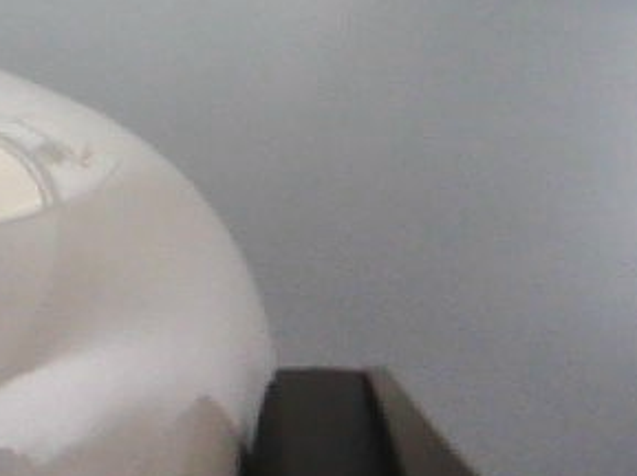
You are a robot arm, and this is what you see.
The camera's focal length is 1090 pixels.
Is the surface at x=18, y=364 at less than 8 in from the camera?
Yes.
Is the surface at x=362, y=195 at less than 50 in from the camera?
No.
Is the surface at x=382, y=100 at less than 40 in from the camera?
No.
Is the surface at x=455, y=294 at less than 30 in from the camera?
No.
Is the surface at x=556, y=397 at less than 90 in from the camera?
Yes.
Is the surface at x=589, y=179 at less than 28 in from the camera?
No.
